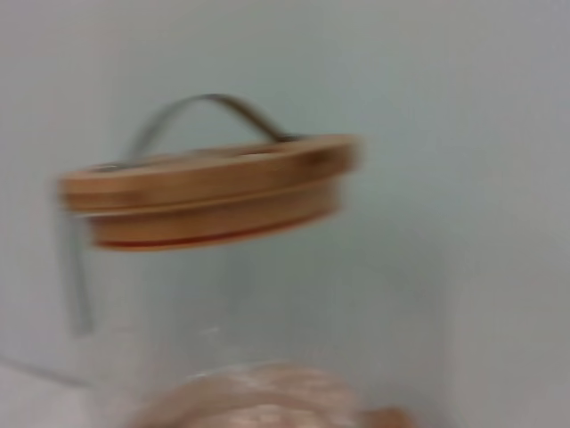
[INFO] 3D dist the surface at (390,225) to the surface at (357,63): 14cm.
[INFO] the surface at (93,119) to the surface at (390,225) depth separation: 11cm.
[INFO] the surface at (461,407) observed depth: 48cm.
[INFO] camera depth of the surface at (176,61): 52cm.
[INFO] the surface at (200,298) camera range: 57cm.
